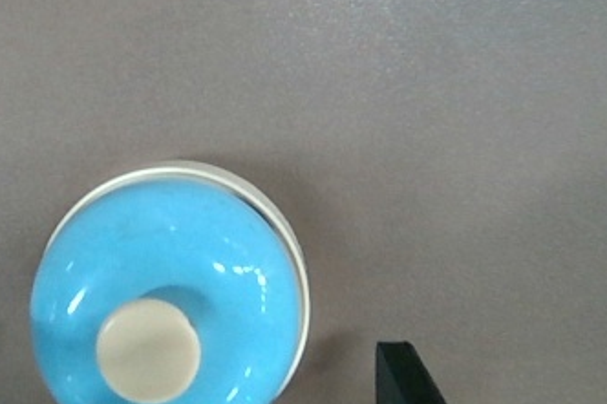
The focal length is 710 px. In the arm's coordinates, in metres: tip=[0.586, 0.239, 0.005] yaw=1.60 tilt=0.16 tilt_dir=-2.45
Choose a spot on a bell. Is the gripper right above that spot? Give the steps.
Bell: at (170, 333)
Going straight down, the gripper lands at: (167, 357)
Gap right in the picture ~ 0.004 m
Gap up in the picture ~ 0.014 m
Picture right, in the arm's axes = (cos(yaw), sin(yaw)) = (cos(1.60), sin(1.60)) = (-0.029, 1.000)
Picture up, in the arm's axes = (-sin(yaw), cos(yaw)) = (-1.000, -0.029)
Move = gap right * picture right + gap up * picture up = 0.004 * (-0.029, 1.000) + 0.014 * (-1.000, -0.029) = (-0.014, 0.004) m
Goal = tip + move = (0.586, 0.239) + (-0.014, 0.004) = (0.572, 0.243) m
Distance to move = sqrt((-0.014)**2 + 0.004**2) = 0.015 m
Lined up (within 0.02 m)? 0.015 < 0.02, so yes
